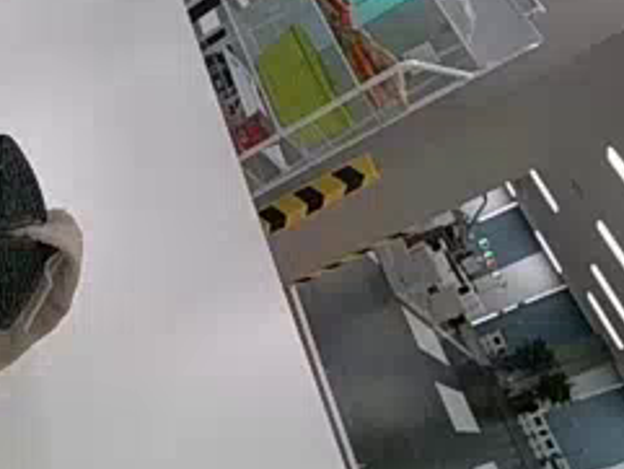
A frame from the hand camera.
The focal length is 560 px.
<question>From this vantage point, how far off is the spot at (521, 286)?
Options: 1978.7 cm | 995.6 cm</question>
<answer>995.6 cm</answer>
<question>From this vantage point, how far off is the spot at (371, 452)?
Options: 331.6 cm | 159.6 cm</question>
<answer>331.6 cm</answer>
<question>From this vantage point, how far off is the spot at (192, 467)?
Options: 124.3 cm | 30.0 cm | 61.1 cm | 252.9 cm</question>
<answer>30.0 cm</answer>
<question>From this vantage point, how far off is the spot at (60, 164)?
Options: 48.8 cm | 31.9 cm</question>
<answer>31.9 cm</answer>
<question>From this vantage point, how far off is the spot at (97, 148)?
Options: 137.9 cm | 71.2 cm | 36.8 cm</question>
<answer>36.8 cm</answer>
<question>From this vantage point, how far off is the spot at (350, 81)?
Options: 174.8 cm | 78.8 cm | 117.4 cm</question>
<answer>174.8 cm</answer>
